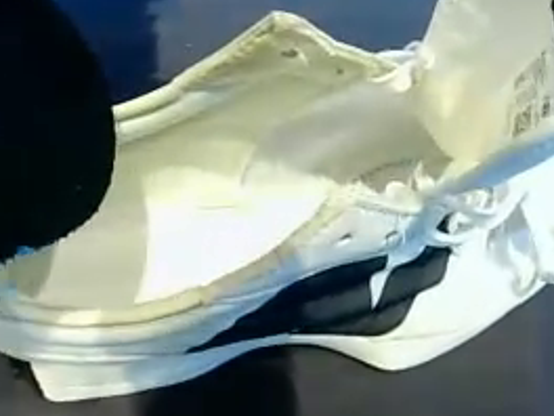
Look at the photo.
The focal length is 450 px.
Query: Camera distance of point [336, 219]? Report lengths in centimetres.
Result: The estimated depth of point [336, 219] from the camera is 9.8 cm.
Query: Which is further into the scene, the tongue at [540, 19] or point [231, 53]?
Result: In this photo, of the tongue at [540, 19] and point [231, 53], the more distant one is point [231, 53].
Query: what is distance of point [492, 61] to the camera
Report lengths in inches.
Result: The estimated depth of point [492, 61] from the camera is 4.5 in.
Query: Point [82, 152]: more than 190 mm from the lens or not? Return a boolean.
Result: False
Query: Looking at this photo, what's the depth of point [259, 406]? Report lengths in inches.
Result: From the lens, point [259, 406] is about 7.0 in away.
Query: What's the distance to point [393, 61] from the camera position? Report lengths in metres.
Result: Point [393, 61] has a depth from the camera of 0.132 m.
